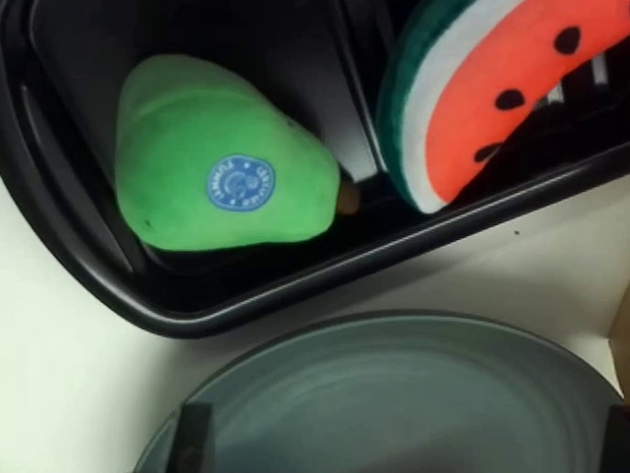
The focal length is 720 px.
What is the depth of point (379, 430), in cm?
35.4
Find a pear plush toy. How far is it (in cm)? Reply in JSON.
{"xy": [225, 175], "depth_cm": 21.9}
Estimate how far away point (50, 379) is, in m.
0.337
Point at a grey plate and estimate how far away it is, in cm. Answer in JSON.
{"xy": [408, 411], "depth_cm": 34.9}
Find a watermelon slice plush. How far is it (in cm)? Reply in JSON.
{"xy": [500, 35], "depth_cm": 21.3}
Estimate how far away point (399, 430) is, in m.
0.355
